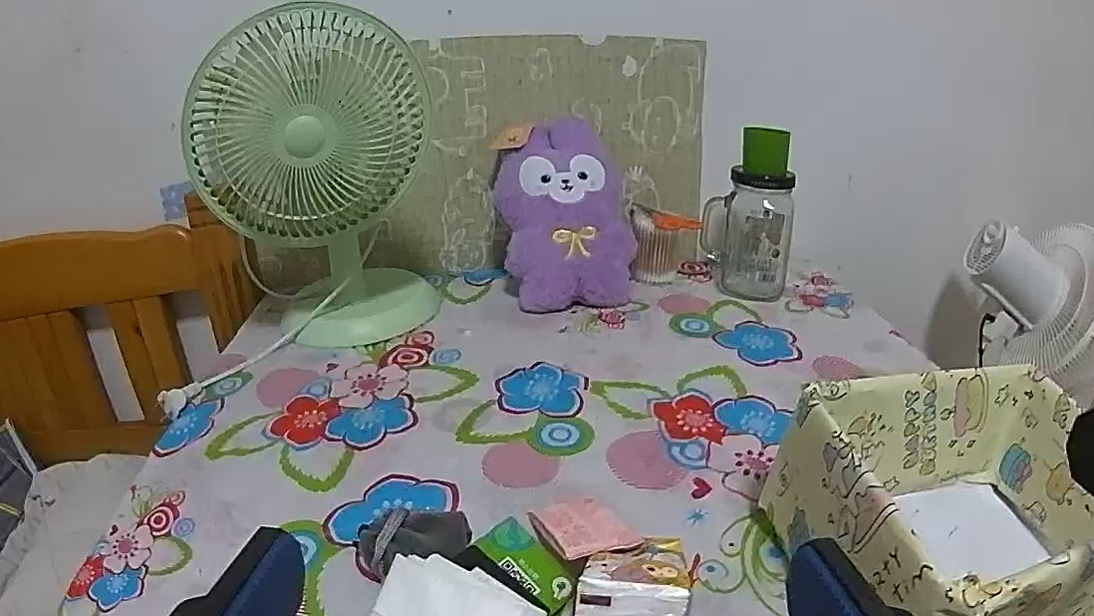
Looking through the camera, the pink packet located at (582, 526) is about 31.9 cm away.
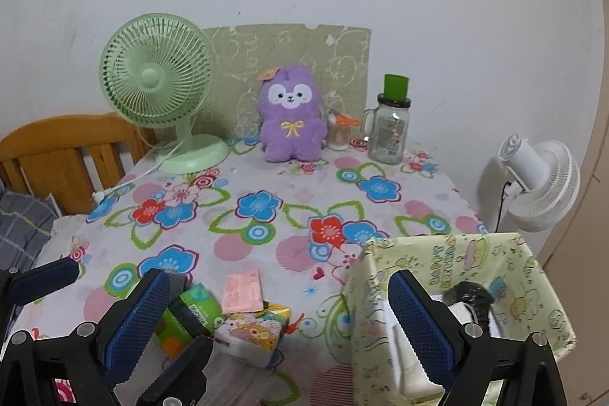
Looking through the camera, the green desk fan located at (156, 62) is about 38.0 cm away.
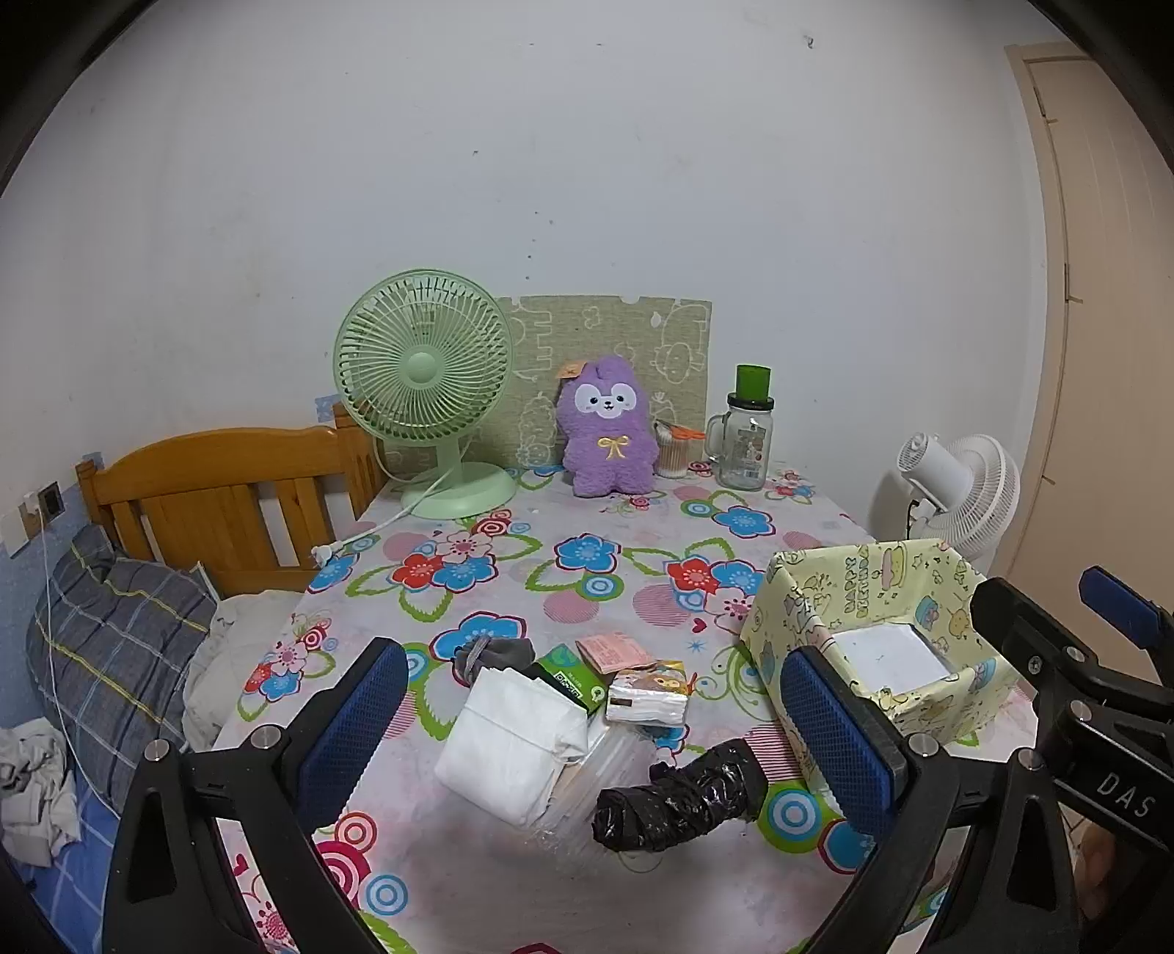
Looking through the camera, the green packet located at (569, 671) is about 30.9 cm away.
